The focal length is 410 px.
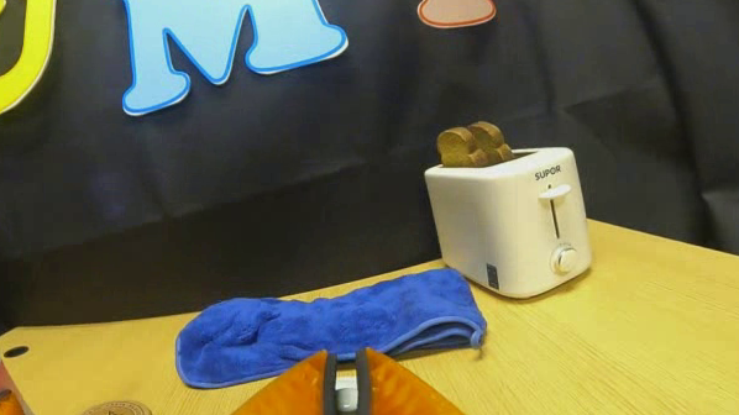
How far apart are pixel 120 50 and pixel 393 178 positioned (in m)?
0.53

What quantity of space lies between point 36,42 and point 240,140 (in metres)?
0.48

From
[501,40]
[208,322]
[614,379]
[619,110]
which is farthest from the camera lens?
[501,40]

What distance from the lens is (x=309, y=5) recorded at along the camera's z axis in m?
0.56

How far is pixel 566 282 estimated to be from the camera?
0.41 m

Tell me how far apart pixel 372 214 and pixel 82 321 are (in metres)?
0.57

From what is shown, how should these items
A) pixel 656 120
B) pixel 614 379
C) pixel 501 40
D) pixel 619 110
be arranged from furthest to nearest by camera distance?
pixel 501 40 > pixel 619 110 > pixel 656 120 > pixel 614 379

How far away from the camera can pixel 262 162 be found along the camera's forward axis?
1.895 ft

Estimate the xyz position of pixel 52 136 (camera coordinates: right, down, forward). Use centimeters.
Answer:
(-53.8, -12.9, 50.7)

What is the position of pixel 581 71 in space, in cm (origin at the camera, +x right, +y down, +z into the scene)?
(39.4, -27.4, 61.3)

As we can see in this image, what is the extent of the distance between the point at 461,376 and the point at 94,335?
57.5cm

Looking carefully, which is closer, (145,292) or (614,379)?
(614,379)

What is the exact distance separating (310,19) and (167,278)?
0.53 m

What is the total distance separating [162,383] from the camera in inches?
13.76

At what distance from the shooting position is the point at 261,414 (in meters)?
0.09

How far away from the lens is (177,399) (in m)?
0.32

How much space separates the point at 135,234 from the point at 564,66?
32.41 inches

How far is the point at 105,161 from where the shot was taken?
0.54m

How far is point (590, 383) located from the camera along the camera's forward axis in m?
0.23

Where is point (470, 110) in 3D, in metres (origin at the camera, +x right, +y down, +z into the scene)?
(0.172, -0.183, 0.637)

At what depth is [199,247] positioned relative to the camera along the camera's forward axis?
580 mm

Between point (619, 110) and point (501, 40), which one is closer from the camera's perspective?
point (619, 110)

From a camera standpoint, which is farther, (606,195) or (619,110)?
(606,195)
